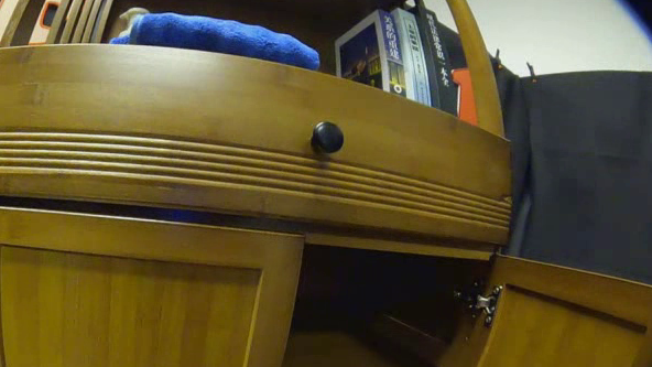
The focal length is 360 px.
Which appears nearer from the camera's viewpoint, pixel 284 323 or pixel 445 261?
pixel 284 323

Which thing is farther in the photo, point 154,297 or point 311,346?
point 311,346

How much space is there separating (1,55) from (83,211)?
0.17 metres

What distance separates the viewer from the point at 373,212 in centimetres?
30.1

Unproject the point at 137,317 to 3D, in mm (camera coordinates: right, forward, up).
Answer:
(-132, 209, -110)

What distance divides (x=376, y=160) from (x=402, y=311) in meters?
0.32

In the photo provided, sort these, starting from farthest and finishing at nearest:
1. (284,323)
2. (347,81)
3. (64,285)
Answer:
(347,81)
(284,323)
(64,285)

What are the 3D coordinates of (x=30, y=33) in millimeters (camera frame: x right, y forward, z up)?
(-258, 229, 191)

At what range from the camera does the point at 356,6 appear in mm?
683

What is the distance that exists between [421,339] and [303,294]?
0.828 feet

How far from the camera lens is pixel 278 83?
0.28 metres

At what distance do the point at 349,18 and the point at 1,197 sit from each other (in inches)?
30.23

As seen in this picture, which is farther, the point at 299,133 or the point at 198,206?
the point at 299,133

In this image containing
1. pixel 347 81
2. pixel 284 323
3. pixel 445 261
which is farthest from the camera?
pixel 445 261

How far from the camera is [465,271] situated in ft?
1.38

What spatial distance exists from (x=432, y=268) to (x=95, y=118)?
46.0cm

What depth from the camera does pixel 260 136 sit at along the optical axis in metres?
0.27

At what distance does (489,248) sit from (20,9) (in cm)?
55.6

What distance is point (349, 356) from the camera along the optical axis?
475 millimetres

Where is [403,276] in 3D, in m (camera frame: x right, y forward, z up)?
(0.130, 0.537, -0.155)

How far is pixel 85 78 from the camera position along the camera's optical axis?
208 millimetres

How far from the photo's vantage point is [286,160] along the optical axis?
0.27m

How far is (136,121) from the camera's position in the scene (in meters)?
0.22
